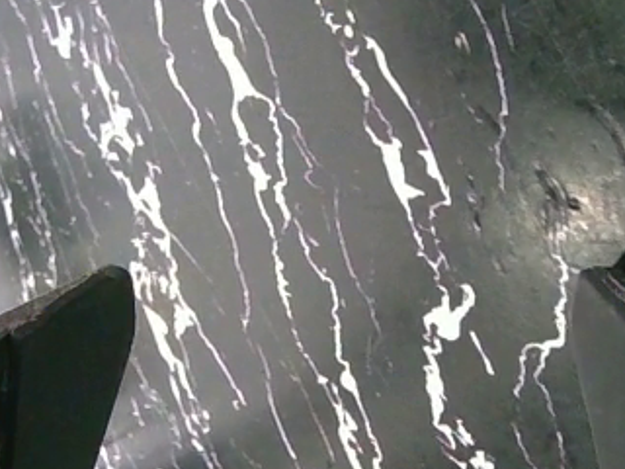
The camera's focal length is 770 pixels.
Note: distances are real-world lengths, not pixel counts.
Between the spot at [133, 346] and the spot at [245, 294], what's the distance? No need to be exact. Say it as you would aloud. one hundred thirty-seven millimetres
Quick one: depth of the spot at [227, 127]? No need to be exact. Say it as you would aloud. two hundred forty-six millimetres
Estimate the camera's range to the spot at [403, 202]. No need to be exact. Say it as you would aloud. one hundred eighty-eight millimetres
What is the depth value of the spot at [411, 71]? No need to be exact. Say it as you would aloud. one hundred seventy-one millimetres
Can you tell how far the spot at [133, 346] is from the camera? No need to be exact. Say it as you would aloud. three hundred ninety millimetres
If you measured straight from the spot at [110, 348] to the spot at [403, 202] with a ruler, what would you get? No need to be exact. Say it as you would aloud. seventy-nine millimetres
Report the depth value at the spot at [245, 294]. No need to be exact. Say it as you would aloud. two hundred seventy-four millimetres
What's farther from the viewpoint: the spot at [110, 348] or the spot at [276, 460]? the spot at [276, 460]
